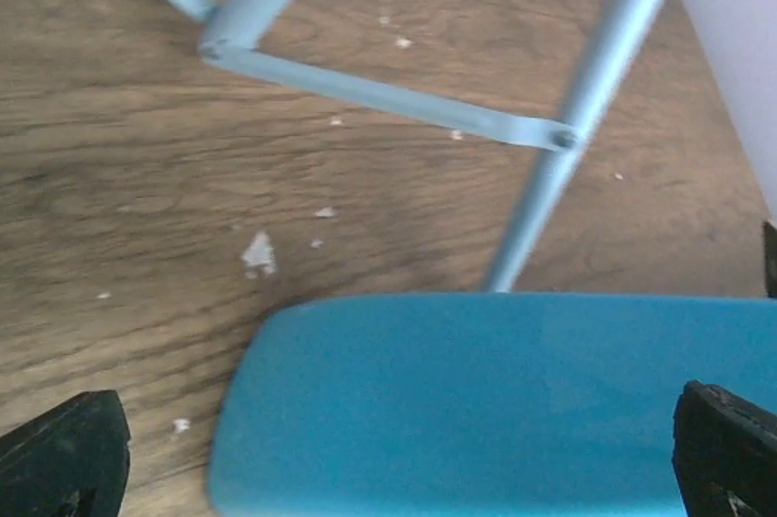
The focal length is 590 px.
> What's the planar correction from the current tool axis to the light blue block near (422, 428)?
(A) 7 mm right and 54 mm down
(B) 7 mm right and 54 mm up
(A) 7 mm right and 54 mm down
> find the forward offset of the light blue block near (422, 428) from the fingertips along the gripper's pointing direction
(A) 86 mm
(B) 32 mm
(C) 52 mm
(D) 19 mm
(C) 52 mm
